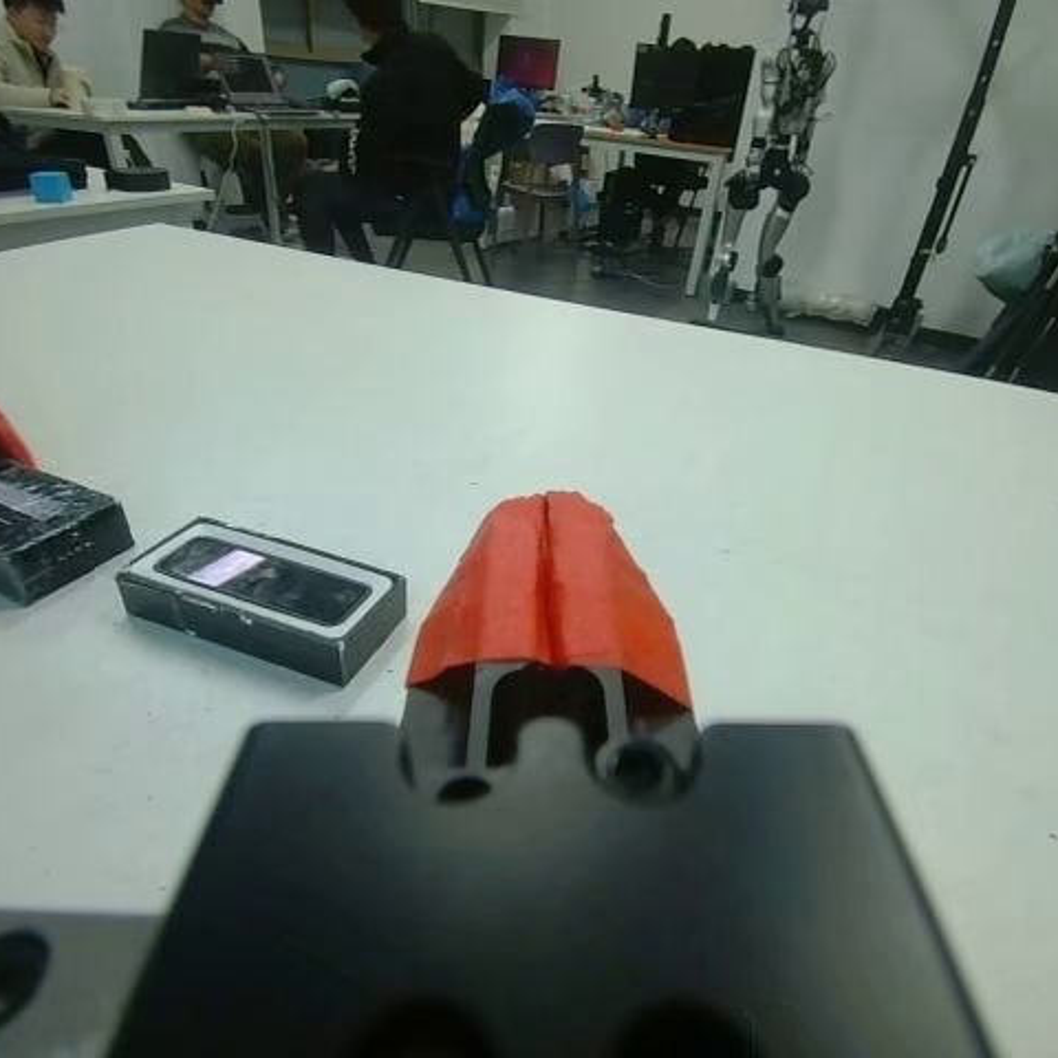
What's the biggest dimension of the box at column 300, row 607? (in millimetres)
105 millimeters

